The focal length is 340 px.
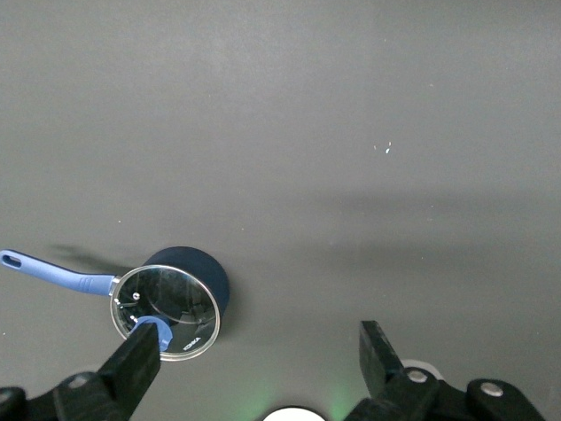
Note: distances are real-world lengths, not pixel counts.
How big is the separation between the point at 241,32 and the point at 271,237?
303 mm

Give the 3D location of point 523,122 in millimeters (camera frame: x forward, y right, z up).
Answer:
(472, 337, 122)

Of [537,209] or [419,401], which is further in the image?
[537,209]

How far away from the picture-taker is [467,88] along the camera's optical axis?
0.466 m

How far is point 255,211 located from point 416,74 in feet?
0.994

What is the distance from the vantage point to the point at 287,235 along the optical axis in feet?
1.812

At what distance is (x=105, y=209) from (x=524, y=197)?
2.143 ft

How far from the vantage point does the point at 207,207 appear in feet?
1.807

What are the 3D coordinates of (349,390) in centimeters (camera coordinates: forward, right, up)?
(63.2, 12.9, -33.5)

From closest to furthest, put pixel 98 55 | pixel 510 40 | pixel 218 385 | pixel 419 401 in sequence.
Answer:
pixel 419 401, pixel 510 40, pixel 98 55, pixel 218 385

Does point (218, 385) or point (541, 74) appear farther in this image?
point (218, 385)

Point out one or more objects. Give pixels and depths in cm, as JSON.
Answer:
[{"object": "blue saucepan", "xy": [186, 263], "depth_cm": 53.3}, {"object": "blue handle", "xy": [48, 270], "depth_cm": 50.6}]

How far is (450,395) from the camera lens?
0.333 feet

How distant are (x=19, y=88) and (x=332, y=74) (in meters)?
0.471

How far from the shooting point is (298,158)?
51.5 cm

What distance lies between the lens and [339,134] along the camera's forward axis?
49.9 cm

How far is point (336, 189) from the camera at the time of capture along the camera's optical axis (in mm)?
524

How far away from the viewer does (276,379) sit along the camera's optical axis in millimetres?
640
